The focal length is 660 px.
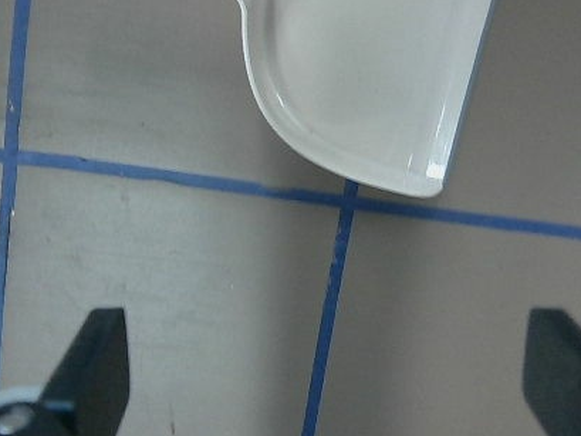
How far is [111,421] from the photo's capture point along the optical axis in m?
0.127

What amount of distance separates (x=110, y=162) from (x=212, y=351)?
15.4 cm

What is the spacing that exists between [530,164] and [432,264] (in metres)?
0.099

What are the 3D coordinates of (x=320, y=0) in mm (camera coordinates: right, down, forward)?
(20, -147, 435)

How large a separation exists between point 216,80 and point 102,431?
34.7cm

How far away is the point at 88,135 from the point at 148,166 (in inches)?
1.77

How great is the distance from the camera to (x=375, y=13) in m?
0.438

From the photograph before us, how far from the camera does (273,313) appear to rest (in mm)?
478

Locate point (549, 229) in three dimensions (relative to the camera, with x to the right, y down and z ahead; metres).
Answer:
(0.185, 0.008, 0.478)

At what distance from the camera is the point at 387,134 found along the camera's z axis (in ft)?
1.492

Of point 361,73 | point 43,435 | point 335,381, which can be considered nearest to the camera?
point 43,435

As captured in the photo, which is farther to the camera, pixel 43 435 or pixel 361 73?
pixel 361 73

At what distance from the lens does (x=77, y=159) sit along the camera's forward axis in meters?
0.443

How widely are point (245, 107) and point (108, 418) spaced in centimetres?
34.1

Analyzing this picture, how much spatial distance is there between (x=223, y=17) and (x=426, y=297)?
0.798 feet

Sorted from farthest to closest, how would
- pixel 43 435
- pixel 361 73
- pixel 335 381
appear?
1. pixel 335 381
2. pixel 361 73
3. pixel 43 435

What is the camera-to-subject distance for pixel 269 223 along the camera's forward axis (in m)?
0.465

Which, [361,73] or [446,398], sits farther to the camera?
[446,398]

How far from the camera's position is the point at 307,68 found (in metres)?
0.442

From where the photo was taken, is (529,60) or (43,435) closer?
(43,435)

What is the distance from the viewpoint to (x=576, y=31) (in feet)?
1.493

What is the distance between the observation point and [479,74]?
454 millimetres

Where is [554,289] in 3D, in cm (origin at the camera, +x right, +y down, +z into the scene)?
(19.1, 5.1, 48.6)
